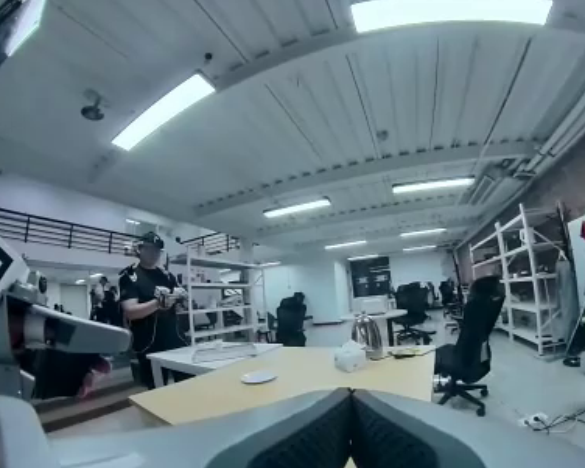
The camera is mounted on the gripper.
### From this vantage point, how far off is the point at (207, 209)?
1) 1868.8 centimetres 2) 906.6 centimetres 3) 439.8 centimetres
3)

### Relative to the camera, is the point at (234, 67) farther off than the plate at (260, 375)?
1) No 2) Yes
2)

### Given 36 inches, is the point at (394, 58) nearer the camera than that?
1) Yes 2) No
2)

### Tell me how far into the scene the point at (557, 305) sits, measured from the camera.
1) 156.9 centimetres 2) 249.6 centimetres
1)

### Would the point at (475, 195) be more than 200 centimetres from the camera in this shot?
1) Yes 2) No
1)

